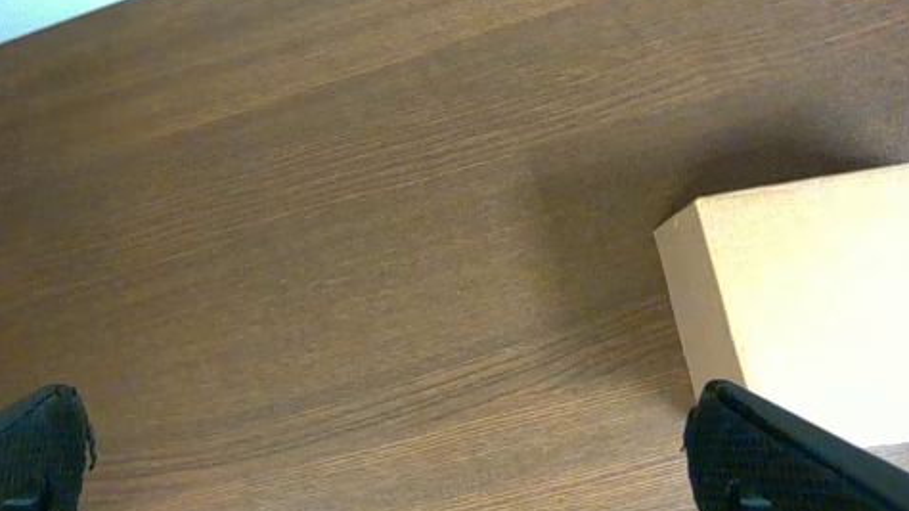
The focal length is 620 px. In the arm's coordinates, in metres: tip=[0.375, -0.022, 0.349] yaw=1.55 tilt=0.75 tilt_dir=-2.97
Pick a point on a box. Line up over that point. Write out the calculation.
Box: pixel (856, 311)
Where the gripper would land: (483, 384)
Offset right in the picture ≈ 0.189 m
Offset up in the picture ≈ 0.039 m
Picture right, in the arm's axes = (cos(yaw), sin(yaw)) = (cos(1.55), sin(1.55)) = (0.021, 1.000)
Picture up, in the arm's axes = (-sin(yaw), cos(yaw)) = (-1.000, 0.021)
Move = offset right × picture right + offset up × picture up = 0.189 × (0.021, 1.000) + 0.039 × (-1.000, 0.021) = (-0.035, 0.190) m
New position = tip + move = (0.375, -0.022) + (-0.035, 0.190) = (0.340, 0.168) m
Distance to move = √((-0.035)² + 0.190²) = 0.193 m
Already lined up (within 0.02 m)? 0.193 ≥ 0.02, so no
